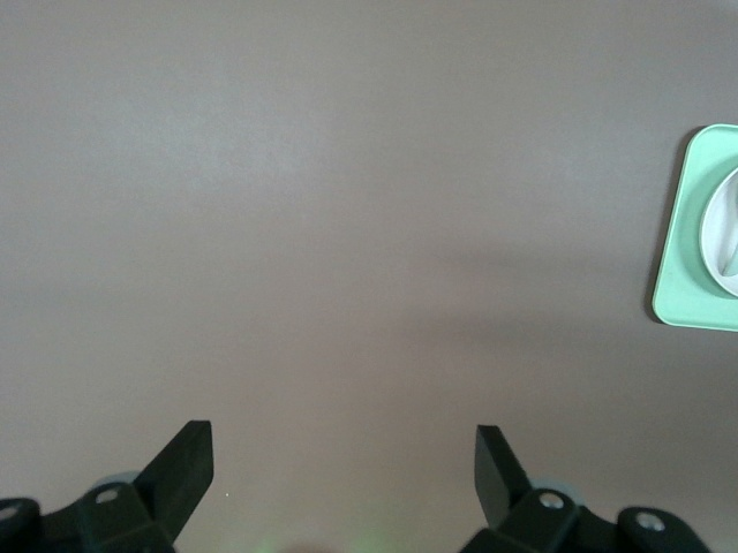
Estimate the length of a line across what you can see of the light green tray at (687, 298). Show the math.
Real span ≈ 25.6 cm
Edge pixels: (695, 136), (695, 326)
Apparent span = 326 - 136 = 190 px
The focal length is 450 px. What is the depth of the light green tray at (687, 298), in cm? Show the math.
Distance from the camera = focal length * real span / apparent span = 450 * 25.6 / 190 = 60.6 cm
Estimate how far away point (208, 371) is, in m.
0.624
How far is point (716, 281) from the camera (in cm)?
58.9
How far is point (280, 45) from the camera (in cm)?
54.7
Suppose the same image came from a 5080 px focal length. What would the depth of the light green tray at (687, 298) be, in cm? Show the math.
Distance from the camera = focal length * real span / apparent span = 5080 * 25.6 / 190 = 684.5 cm
